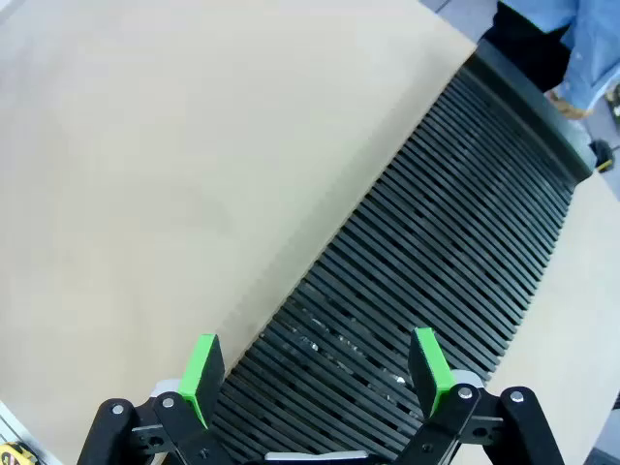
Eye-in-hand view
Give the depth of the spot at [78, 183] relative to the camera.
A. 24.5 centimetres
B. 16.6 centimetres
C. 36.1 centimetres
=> A
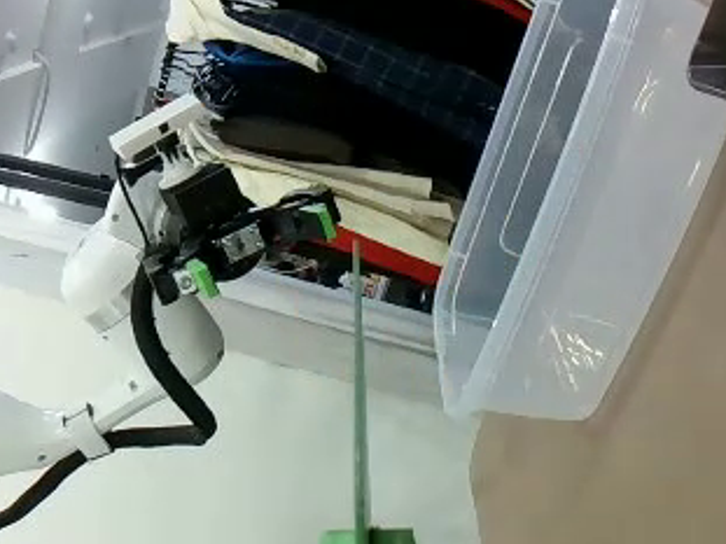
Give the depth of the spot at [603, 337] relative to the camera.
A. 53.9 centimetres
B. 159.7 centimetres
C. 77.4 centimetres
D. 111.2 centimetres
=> A
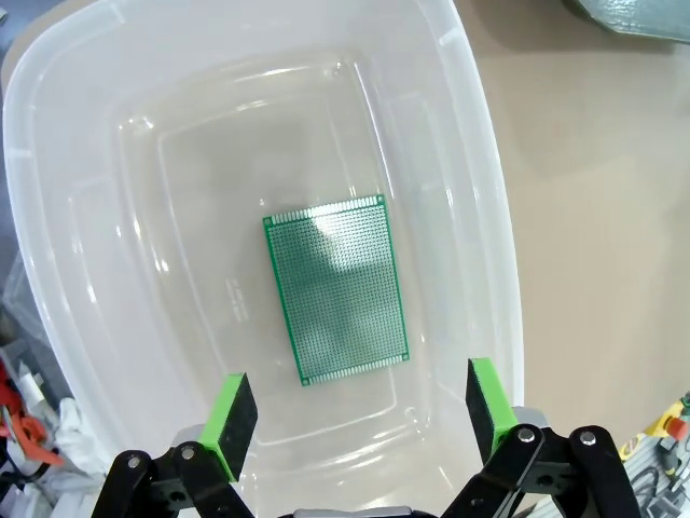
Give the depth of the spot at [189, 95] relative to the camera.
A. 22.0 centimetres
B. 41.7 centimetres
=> A
